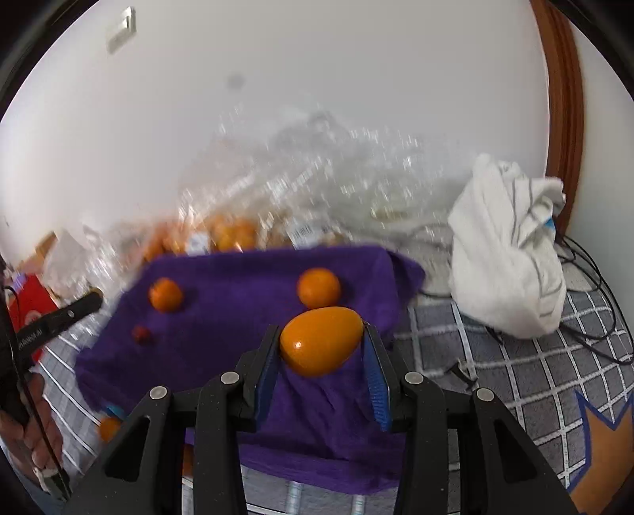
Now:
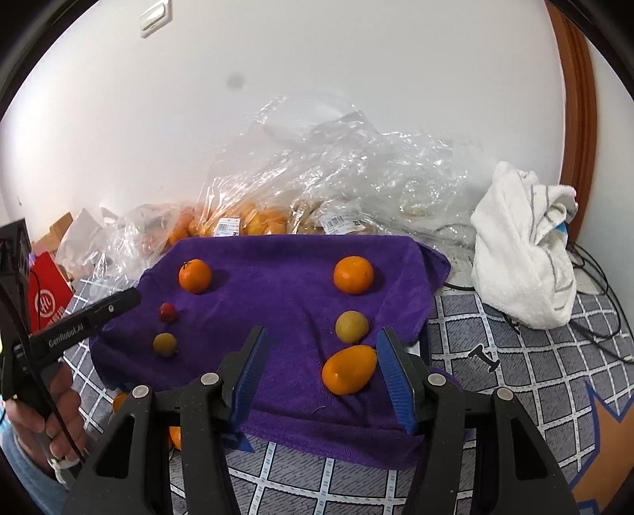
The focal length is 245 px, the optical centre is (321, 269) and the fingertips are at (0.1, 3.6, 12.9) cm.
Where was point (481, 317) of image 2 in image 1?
[458, 329]
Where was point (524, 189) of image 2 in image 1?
[505, 186]
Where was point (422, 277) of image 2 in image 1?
[391, 290]
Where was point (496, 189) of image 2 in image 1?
[474, 187]
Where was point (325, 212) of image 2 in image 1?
[293, 222]
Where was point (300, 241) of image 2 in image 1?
[266, 256]
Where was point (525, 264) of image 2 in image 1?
[506, 270]
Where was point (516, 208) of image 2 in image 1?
[496, 208]
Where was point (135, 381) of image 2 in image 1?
[117, 404]
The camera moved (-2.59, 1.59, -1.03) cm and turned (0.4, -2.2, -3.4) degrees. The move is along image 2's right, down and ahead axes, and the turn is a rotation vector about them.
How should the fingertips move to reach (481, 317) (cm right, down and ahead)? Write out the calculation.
Match in image 1: (458, 329)
Lens distortion: noticeable, but triangulation still works here
Corrected for the turn = (458, 329) rotated by (-0.4, 2.2, 3.4) degrees = (467, 341)
Shift in y = 341 − 317 = 24 px
Pixels from centre = 341 − 269 = 72 px
Depth = (focal length × move down − pixels from centre × move ahead) / shift = (245 × 1.59 − 72 × (-1.03)) / 24 = (389.55 − (-74.16)) / 24 = 463.71 / 24 = 19.3 cm
Right of the camera ≈ 15.1 cm
Down from the camera ≈ 4.5 cm
From the fingertips = (right, down, depth) − fingertips = (15.1, 4.5, 19.3) − (0.1, 3.6, 12.9) = (15.0, 0.9, 6.4) cm
Is that point where the fingertips would close? no
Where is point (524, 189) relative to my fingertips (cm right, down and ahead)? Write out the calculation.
Match in image 1: (505, 186)
Lens distortion: too large to triangulate
Estimated depth ≈ 18.4 cm
Right of the camera ≈ 21.8 cm
Down from the camera ≈ -8.6 cm
From the fingertips = (right, down, depth) − fingertips = (21.8, -8.6, 18.4) − (0.1, 3.6, 12.9) = (21.7, -12.2, 5.5) cm
Is that point where the fingertips would close? no
